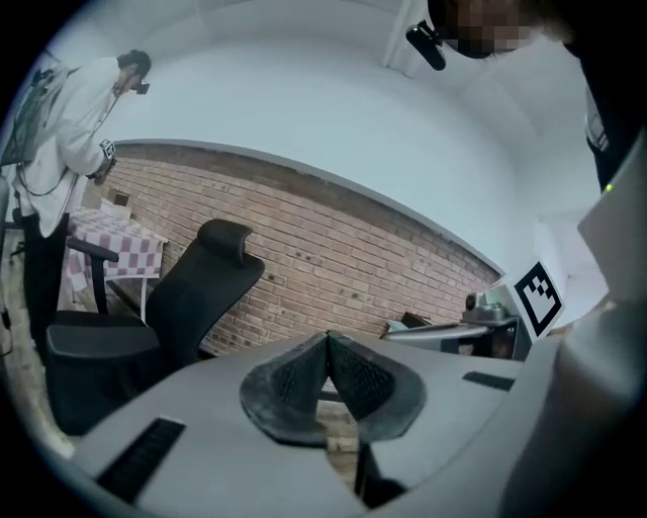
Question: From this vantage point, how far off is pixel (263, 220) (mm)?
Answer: I'd say 838 millimeters.

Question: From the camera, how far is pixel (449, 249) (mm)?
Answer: It's roughly 956 millimeters from the lens.

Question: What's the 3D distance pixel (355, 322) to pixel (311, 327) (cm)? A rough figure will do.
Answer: Around 27 centimeters.

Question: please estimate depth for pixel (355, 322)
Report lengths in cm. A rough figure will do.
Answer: I'd say 90 centimeters.

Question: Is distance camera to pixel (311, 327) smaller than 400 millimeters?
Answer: nope

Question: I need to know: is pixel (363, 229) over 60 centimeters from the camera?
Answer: yep

